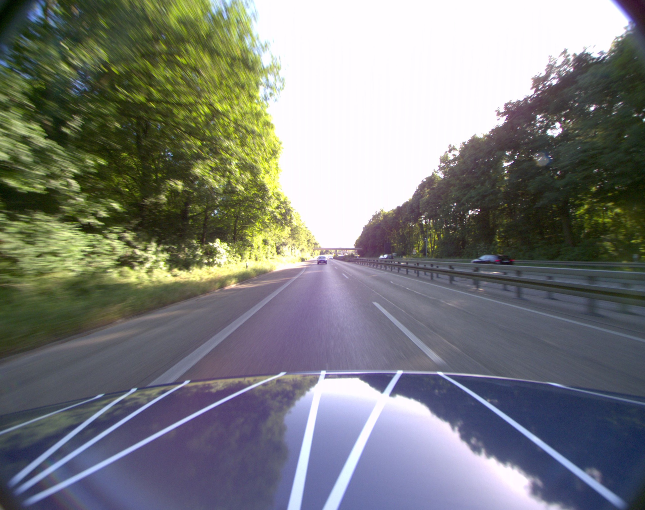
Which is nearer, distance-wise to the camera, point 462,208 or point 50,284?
point 50,284

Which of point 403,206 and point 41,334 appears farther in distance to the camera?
point 403,206

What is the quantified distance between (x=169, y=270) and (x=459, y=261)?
37155 millimetres

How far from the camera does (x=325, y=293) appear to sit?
990 cm

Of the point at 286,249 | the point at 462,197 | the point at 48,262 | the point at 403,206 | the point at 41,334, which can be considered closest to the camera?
the point at 41,334

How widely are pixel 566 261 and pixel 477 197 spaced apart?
422 inches

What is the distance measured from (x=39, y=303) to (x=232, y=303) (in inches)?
200

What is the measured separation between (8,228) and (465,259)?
4093 cm

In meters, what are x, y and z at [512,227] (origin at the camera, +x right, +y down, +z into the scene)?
(23.90, -3.80, 28.64)

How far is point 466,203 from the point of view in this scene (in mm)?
34245

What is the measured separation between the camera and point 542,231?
26911mm

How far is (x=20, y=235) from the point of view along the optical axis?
708 cm

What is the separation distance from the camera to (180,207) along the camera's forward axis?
16207mm

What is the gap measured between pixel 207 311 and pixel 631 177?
26374 millimetres

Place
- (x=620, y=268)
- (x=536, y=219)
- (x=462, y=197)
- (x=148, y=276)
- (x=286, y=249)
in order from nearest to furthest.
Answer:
1. (x=148, y=276)
2. (x=620, y=268)
3. (x=536, y=219)
4. (x=462, y=197)
5. (x=286, y=249)

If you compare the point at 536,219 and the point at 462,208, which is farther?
the point at 462,208

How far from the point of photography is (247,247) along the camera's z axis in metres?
27.7

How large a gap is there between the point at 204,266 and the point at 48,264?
958 cm

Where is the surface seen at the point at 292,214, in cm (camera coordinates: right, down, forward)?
(-280, -388, 2020)

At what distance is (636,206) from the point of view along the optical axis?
54.6 ft

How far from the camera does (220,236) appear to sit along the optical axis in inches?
993

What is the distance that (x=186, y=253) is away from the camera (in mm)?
15687

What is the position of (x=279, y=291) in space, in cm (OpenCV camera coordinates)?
(-214, 164, 1086)
